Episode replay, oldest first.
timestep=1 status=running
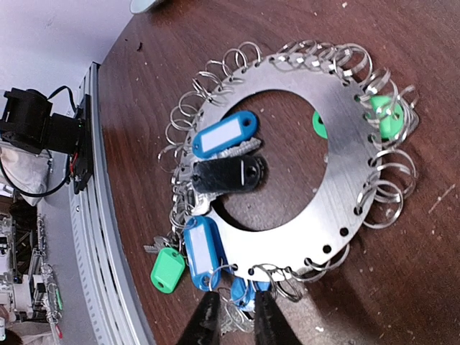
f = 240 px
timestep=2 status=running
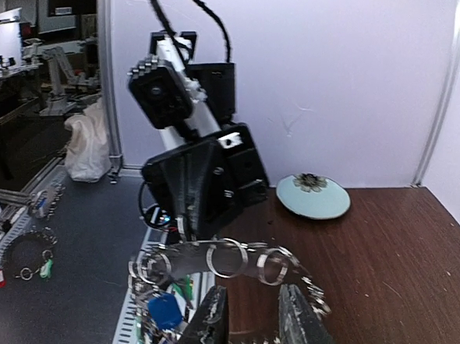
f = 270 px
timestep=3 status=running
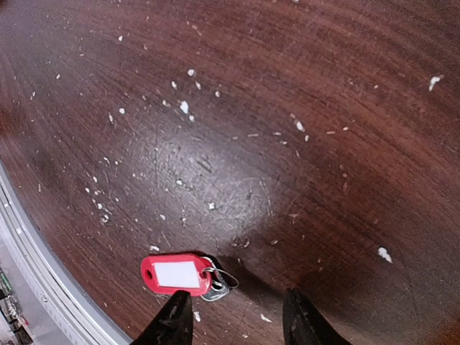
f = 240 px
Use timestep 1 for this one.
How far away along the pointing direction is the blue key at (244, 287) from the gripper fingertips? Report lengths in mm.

29 mm

